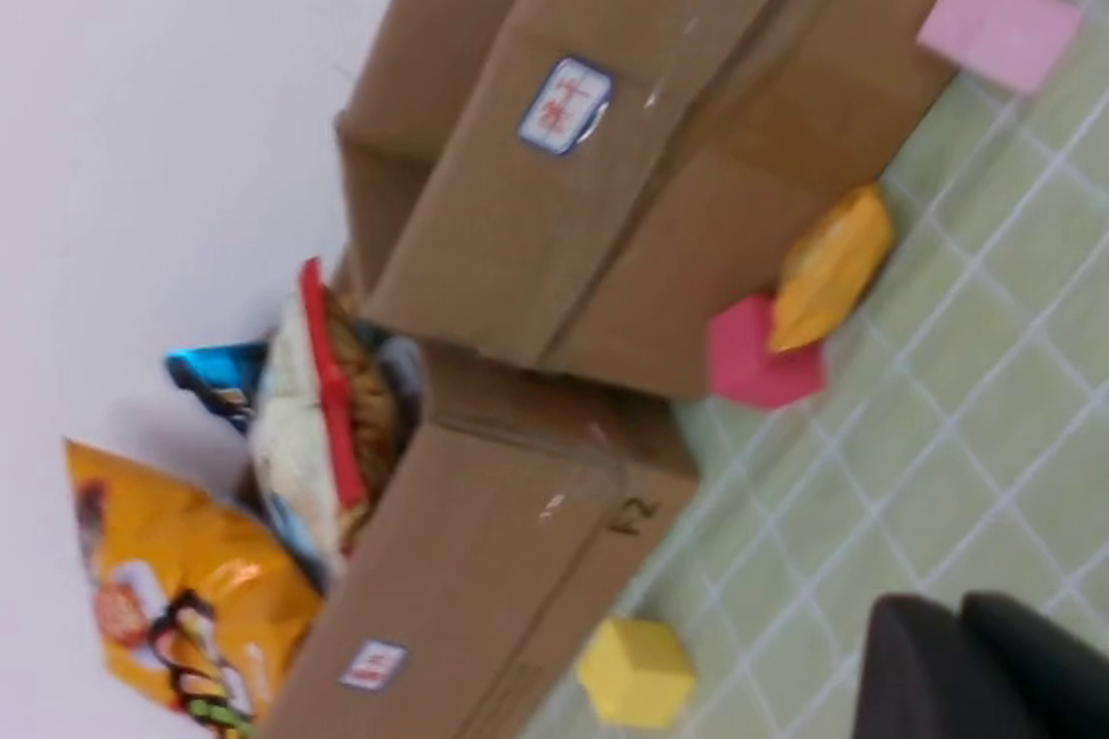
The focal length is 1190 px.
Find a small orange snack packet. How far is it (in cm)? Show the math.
Location: (830, 267)
Edge pixels: (777, 352), (877, 191)
Apparent size = sqrt((877 - 777)**2 + (352 - 191)**2) = 190 px
Real size ~ 7.6 cm
Depth = focal length * real size / apparent size = 1190 * 7.6 / 190 = 47.6 cm
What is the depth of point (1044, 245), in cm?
44.7
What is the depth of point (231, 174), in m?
0.687
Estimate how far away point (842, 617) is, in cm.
49.2
